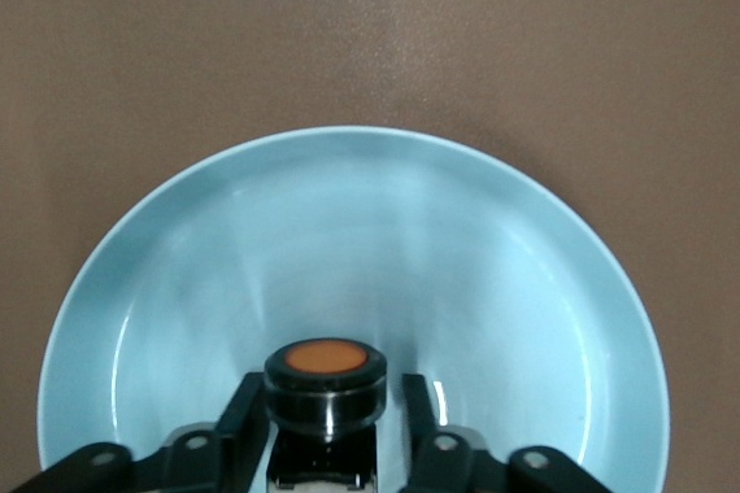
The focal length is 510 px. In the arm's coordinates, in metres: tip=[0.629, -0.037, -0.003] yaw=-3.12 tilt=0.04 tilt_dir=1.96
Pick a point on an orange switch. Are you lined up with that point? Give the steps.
Orange switch: pixel (325, 432)
Spot straight below the gripper: (333, 418)
Error right in the image ≈ 0.000 m
Error up in the image ≈ 0.015 m, after correcting for the viewing angle (in raw pixels, the point is below the landing spot)
Image right, in the arm's axes = (cos(yaw), sin(yaw)) = (cos(-3.12), sin(-3.12)) = (-1.000, -0.022)
Image up, in the arm's axes = (-sin(yaw), cos(yaw)) = (0.022, -1.000)
Move = error right × image right + error up × image up = 0.000 × (-1.000, -0.022) + 0.015 × (0.022, -1.000) = (0.000, -0.015) m
New position = tip + move = (0.629, -0.037) + (0.000, -0.015) = (0.629, -0.052) m
Distance to move = √(0.000² + (-0.015)²) = 0.015 m
Lined up (within 0.02 m)? 0.015 < 0.02, so yes
